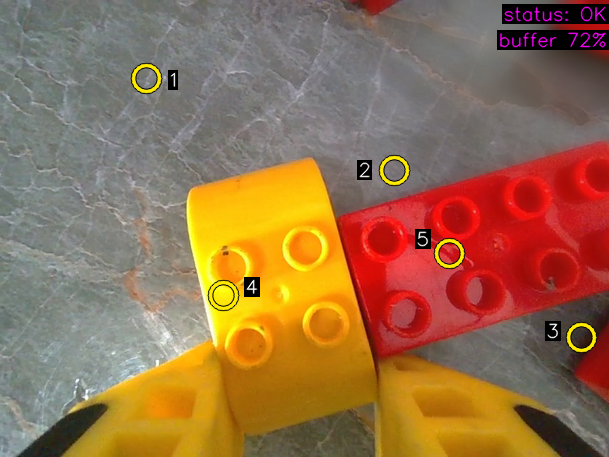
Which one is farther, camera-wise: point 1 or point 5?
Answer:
point 1
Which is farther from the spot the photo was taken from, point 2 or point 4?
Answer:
point 2
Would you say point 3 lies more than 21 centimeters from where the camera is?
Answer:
no
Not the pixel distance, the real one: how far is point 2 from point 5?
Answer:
about 3.1 centimeters
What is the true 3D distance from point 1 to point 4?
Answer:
about 7.0 centimeters
